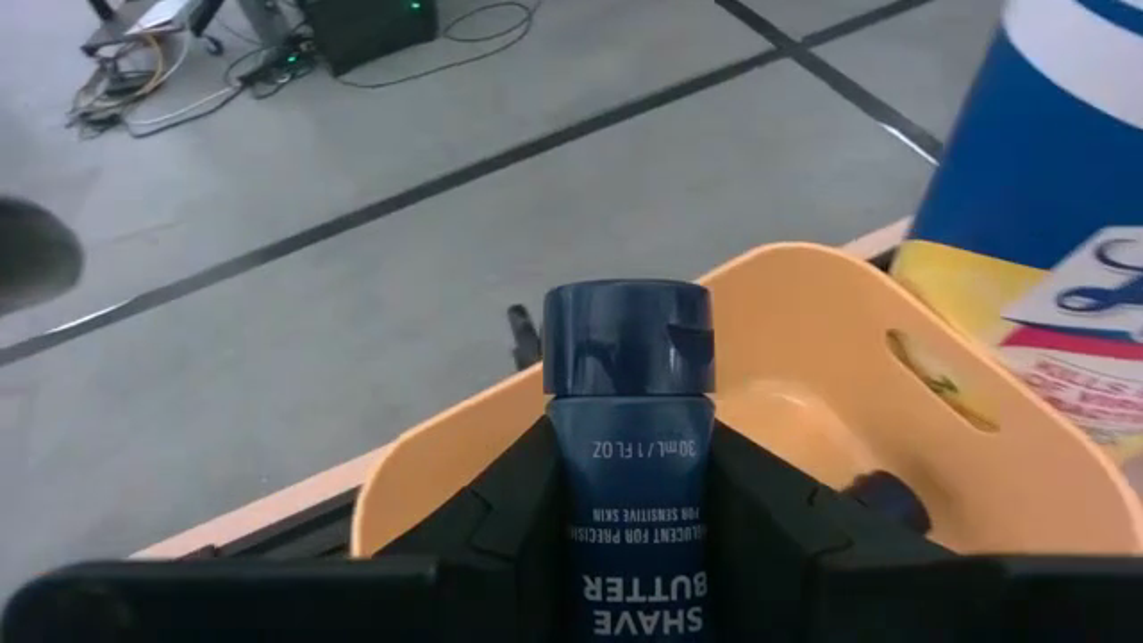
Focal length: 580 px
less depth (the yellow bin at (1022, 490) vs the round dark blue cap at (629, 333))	The round dark blue cap.
